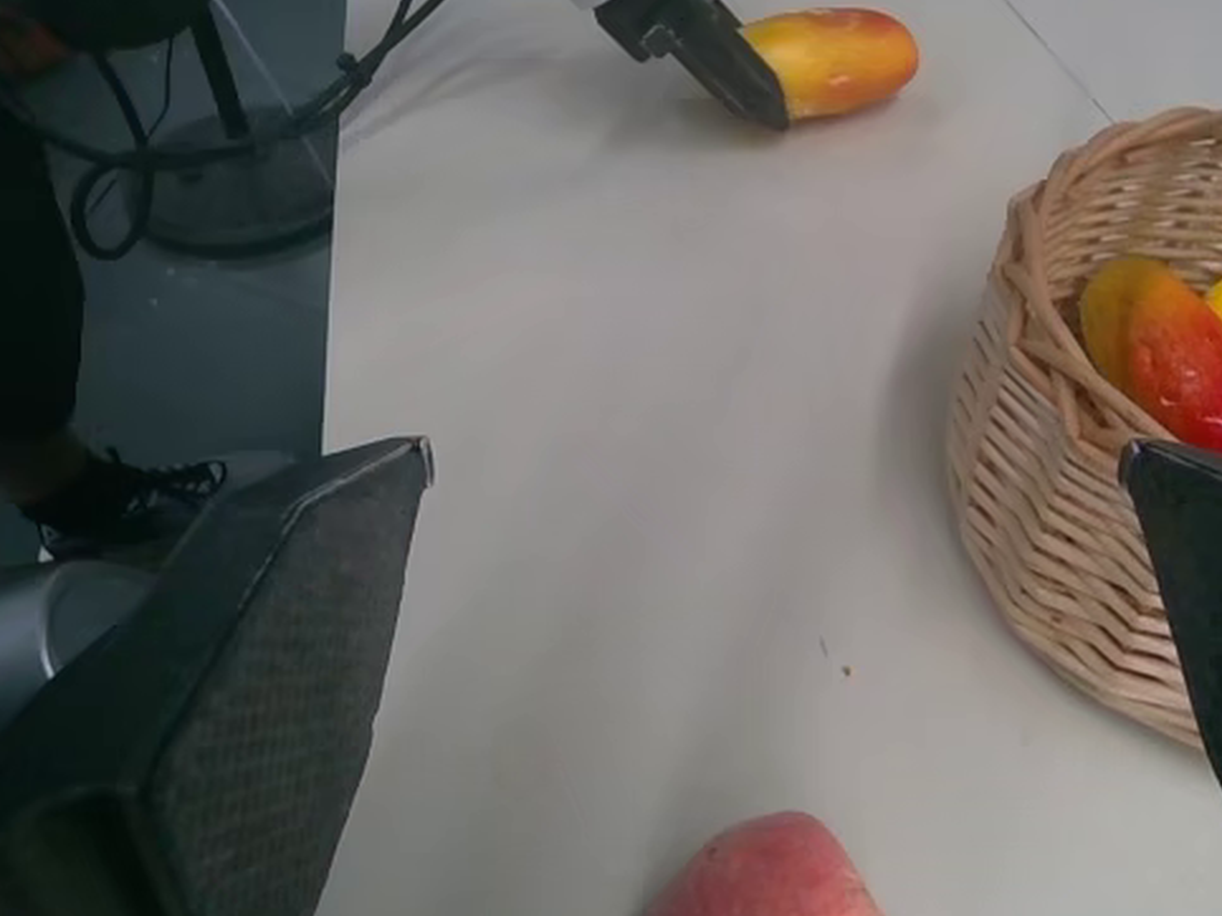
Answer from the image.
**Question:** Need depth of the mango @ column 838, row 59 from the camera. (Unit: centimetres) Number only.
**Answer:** 45

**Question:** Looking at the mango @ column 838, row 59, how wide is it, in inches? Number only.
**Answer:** 2

